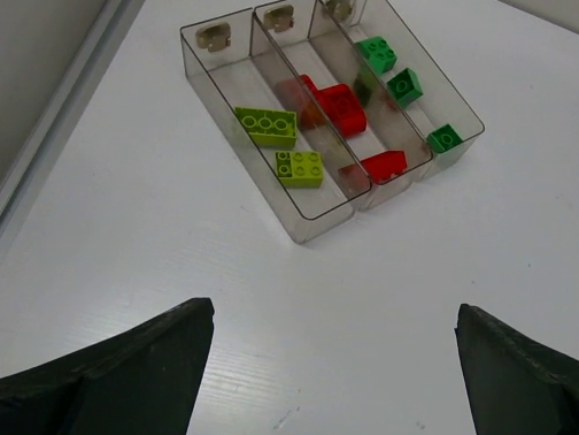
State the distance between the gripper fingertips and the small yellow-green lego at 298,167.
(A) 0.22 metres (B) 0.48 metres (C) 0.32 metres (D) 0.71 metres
(C)
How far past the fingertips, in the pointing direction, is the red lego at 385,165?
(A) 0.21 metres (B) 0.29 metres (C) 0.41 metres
(B)
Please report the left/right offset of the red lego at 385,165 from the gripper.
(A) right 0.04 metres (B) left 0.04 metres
(A)
